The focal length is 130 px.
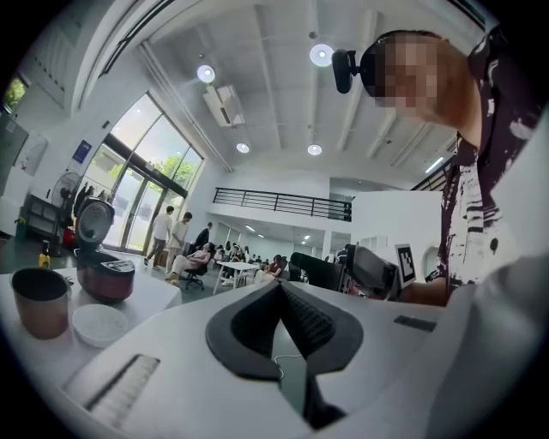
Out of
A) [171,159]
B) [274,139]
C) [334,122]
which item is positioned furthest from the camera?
[274,139]

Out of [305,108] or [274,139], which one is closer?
[305,108]

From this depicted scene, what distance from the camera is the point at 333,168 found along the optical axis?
5724 millimetres

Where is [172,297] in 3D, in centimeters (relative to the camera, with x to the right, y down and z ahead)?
(-77.2, 60.7, 71.4)

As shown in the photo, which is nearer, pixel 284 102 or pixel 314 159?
pixel 284 102

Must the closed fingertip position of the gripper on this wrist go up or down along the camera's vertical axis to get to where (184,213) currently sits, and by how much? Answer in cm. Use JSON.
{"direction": "up", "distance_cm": 24.1}

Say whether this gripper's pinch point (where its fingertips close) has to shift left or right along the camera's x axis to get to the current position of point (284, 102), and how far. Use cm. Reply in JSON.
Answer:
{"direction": "right", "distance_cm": 33.3}

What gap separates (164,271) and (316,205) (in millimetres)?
6112

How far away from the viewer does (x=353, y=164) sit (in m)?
5.588

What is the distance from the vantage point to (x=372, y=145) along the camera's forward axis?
15.495 feet

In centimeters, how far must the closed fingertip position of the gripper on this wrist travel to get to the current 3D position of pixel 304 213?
563.4

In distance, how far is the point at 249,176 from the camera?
6338 millimetres

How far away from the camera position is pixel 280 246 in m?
8.448

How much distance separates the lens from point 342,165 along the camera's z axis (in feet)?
18.597

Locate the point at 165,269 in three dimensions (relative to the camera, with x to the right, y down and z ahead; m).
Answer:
(-3.324, 1.575, 2.990)

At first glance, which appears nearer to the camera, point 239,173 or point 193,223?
point 193,223

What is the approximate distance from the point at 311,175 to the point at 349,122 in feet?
9.334

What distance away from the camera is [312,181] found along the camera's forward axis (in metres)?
5.751

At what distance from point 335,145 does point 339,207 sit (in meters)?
3.132

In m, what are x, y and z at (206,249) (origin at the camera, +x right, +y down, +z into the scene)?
(-1.917, 0.900, 3.243)

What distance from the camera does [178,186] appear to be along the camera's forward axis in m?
4.329

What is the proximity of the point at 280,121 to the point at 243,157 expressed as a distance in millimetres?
2913

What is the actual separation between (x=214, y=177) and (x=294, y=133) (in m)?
4.458

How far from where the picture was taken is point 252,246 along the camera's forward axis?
8.812 metres

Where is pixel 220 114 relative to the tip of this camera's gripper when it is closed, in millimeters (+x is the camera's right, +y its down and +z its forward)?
(-1964, -3768, 3536)

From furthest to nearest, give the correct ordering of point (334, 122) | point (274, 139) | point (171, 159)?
point (274, 139) > point (334, 122) > point (171, 159)

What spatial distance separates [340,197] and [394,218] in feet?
14.985
